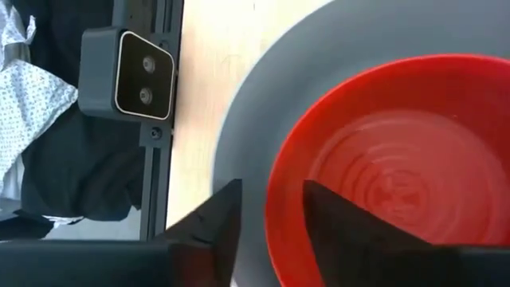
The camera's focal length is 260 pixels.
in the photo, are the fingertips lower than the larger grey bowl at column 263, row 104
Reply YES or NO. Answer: YES.
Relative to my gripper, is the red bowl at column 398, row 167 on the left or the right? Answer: right
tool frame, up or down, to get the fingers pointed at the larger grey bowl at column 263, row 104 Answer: up
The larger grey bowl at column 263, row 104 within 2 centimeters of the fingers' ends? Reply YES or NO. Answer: NO.
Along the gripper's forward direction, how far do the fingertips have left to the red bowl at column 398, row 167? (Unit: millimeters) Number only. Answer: 16
